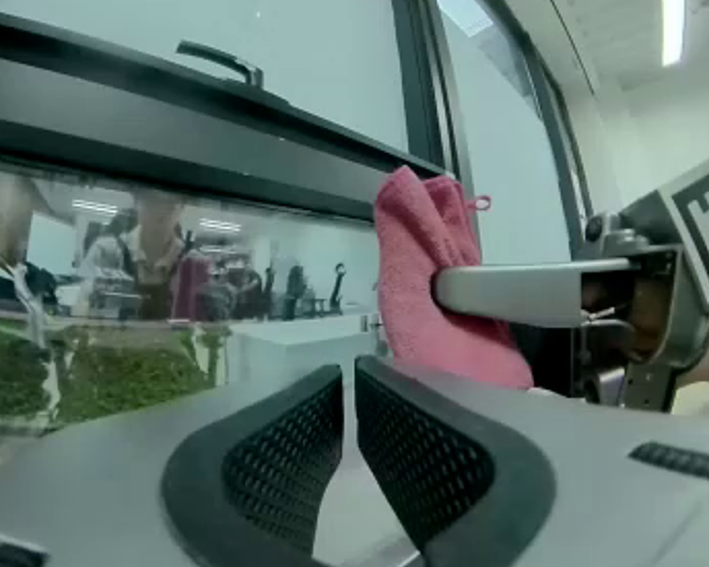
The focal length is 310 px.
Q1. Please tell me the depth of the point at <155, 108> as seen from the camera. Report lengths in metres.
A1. 0.253

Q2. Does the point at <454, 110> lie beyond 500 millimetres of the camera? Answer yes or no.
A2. yes

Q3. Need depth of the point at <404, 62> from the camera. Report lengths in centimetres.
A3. 63.1

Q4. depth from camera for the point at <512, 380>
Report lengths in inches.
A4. 6.1

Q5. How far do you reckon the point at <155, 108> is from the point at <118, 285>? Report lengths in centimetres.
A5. 21.0

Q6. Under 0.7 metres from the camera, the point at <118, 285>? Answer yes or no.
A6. yes

